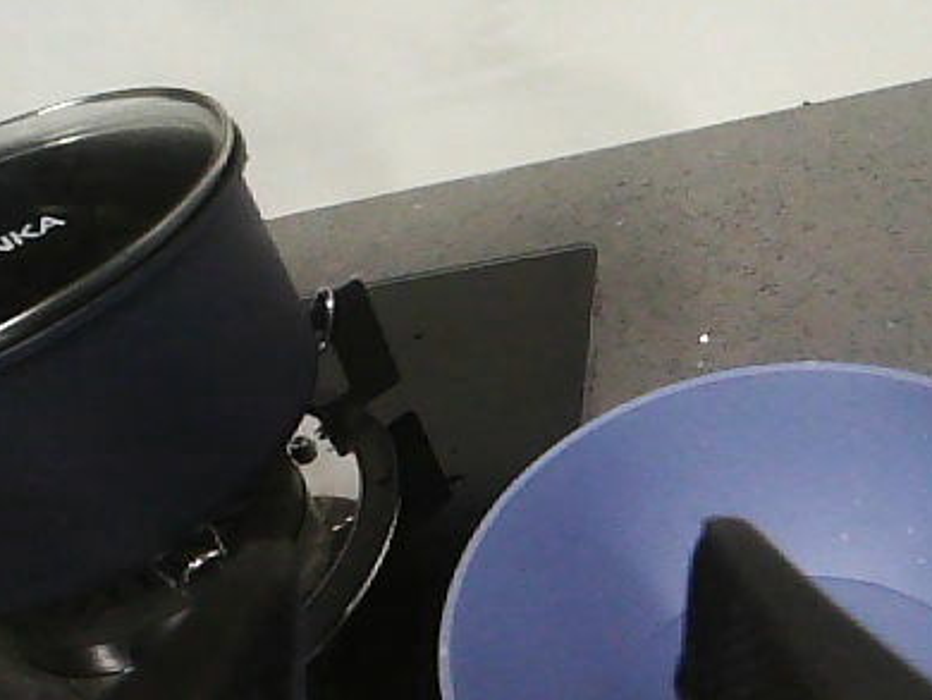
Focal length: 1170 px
Prompt: What forward distance along the approach axis separates the fingertips from the pot at column 13, row 366? [inches]
Response: 6.7

Prompt: The pot at column 13, row 366, left of the hand or right of it?
Response: left

